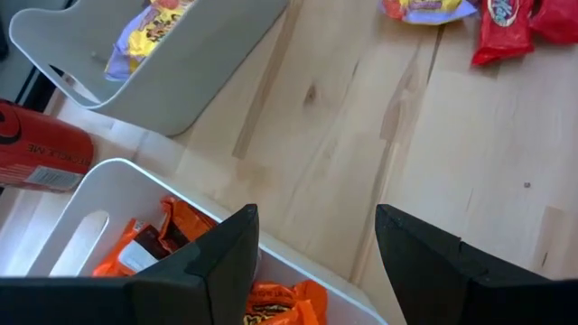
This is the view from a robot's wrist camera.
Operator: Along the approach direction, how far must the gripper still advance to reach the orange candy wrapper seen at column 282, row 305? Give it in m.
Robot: approximately 0.044 m
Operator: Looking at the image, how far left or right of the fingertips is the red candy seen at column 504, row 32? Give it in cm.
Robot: 13.6 cm to the right
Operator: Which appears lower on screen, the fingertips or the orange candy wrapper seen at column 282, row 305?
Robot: the orange candy wrapper seen at column 282, row 305
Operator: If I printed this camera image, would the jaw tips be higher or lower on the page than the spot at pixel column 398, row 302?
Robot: higher
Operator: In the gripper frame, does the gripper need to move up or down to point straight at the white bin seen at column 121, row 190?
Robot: down
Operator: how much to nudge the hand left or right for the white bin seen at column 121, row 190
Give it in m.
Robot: 0.121 m to the left
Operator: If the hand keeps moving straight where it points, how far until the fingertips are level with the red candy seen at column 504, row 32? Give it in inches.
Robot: approximately 4.8 in
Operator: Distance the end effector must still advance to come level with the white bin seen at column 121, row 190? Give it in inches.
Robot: approximately 3.0 in
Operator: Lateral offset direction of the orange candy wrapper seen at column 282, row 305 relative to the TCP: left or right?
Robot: left
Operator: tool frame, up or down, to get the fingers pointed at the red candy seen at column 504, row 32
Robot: up
